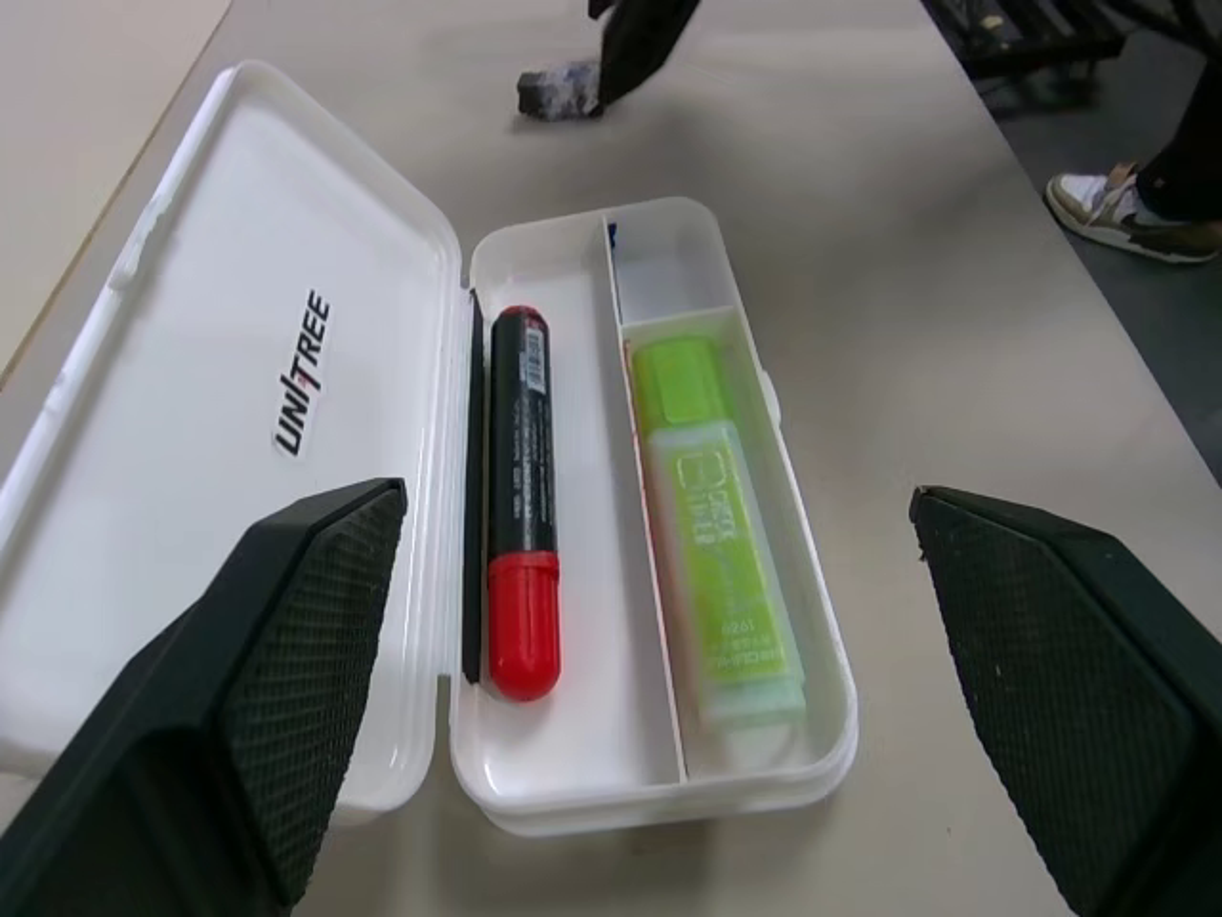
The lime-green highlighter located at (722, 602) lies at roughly 16.9 cm from the camera.
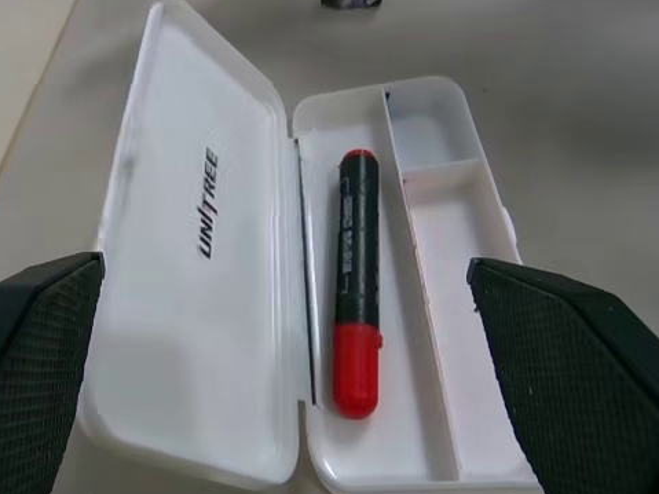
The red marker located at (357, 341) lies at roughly 19.4 cm from the camera.
